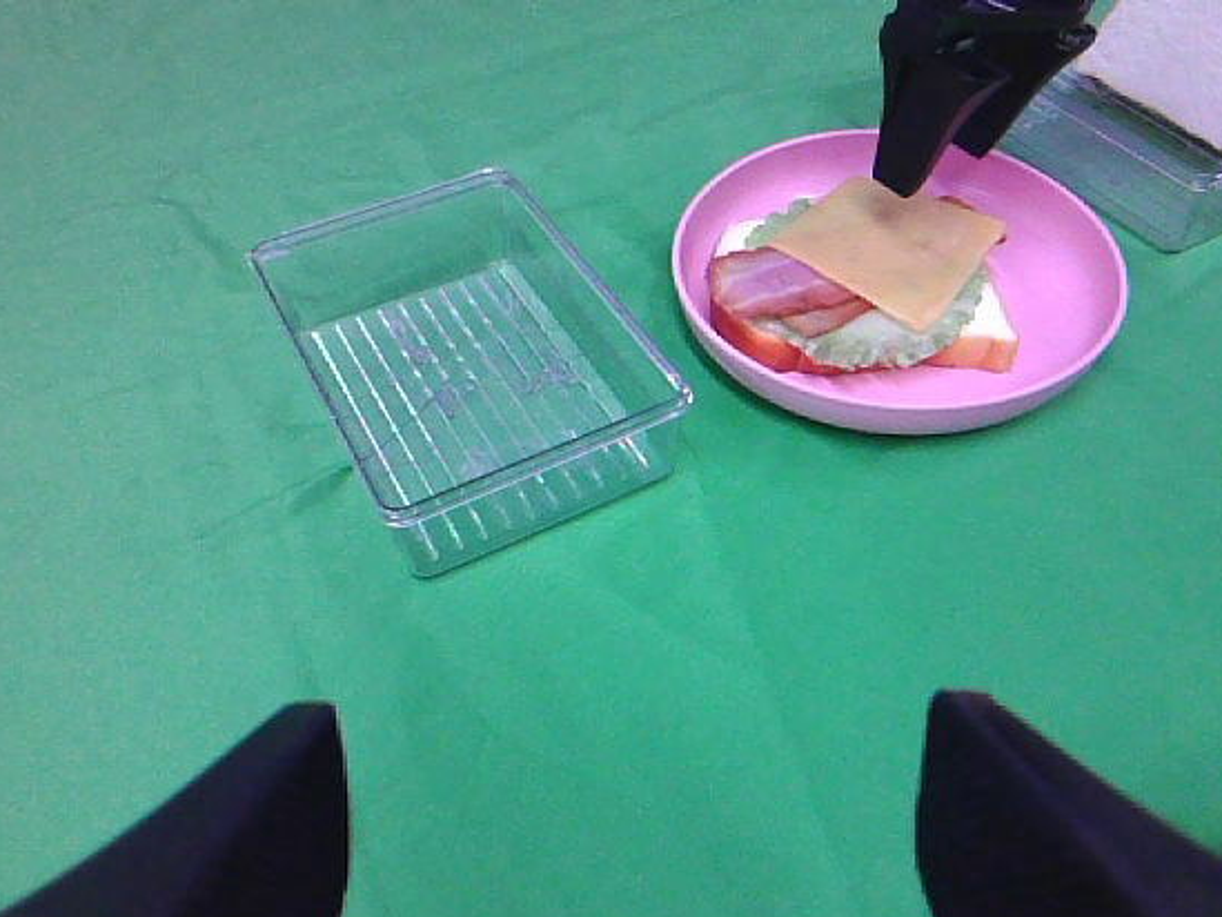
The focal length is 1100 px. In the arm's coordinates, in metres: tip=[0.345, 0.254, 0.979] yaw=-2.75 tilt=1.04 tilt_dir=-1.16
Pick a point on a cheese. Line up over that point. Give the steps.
Cheese: at (895, 250)
Spot straight below the gripper: below the image
Offset right in the image ≈ 0.123 m
Offset up in the image ≈ 0.357 m
Image right, in the arm's axes = (cos(yaw), sin(yaw)) = (cos(-2.75), sin(-2.75)) = (-0.924, -0.382)
Image up, in the arm's axes = (-sin(yaw), cos(yaw)) = (0.382, -0.924)
Move = offset right × image right + offset up × image up = 0.123 × (-0.924, -0.382) + 0.357 × (0.382, -0.924) = (0.023, -0.377) m
New position = tip + move = (0.345, 0.254) + (0.023, -0.377) = (0.368, -0.123) m
Distance to move = √(0.023² + (-0.377)²) = 0.378 m
Lined up before moving (within 0.02 m)? 0.378 ≥ 0.02, so no
